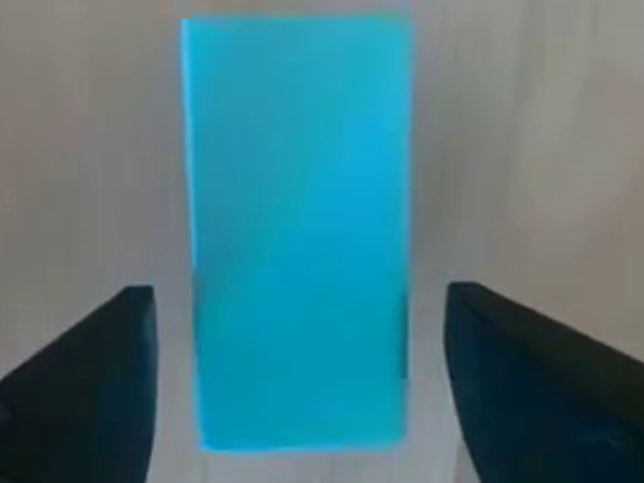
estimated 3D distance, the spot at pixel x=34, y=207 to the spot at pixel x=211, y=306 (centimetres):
4
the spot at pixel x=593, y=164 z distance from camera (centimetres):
13
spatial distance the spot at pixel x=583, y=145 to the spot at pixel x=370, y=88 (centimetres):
5
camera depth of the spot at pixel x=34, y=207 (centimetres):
12
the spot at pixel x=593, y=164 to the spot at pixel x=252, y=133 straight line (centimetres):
7
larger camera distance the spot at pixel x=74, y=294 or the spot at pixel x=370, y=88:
spot at pixel x=74, y=294
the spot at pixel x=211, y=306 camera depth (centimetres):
10
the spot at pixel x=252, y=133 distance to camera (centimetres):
9
